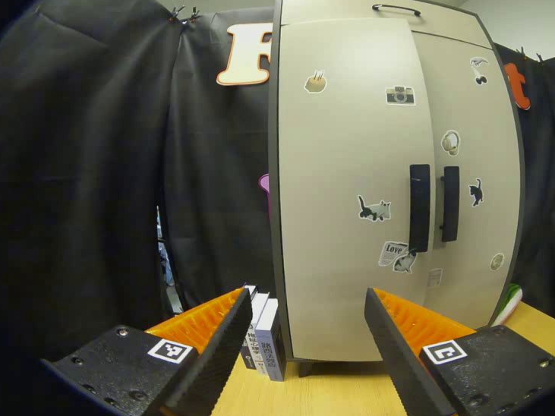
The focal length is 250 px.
What's the range from the camera to pixel [472, 237]? (in mm) A rough figure will do. Spell it out.
Three hundred fifty-two millimetres.

Estimate how far from the lens pixel [247, 210] is. (in mm) A rough figure will do. Spell it out.
Seven hundred ninety-five millimetres.

Need depth of pixel [239, 277] from the camera. (in mm) A rough figure will do. Spell it out.
Eight hundred thirty-two millimetres.

Is pixel [332, 72] in excess of 600 millimetres from the lens? Yes or no?
No.

How far off is pixel [472, 237] from pixel [239, 277]? (in mm) A rough figure will do. Spell it out.
Seven hundred twenty-eight millimetres.

Say the depth of pixel [222, 50]. (in mm) A rough figure will do. Spell it out.
Six hundred seventy-five millimetres.

Quick one: depth of pixel [324, 356]? (in mm) A rough figure will do. Spell it out.
Four hundred nineteen millimetres.

Work out how far pixel [191, 91] is from the camera's viewpoint. (in mm) A rough figure will do. Spell it out.
Seven hundred twenty-three millimetres.

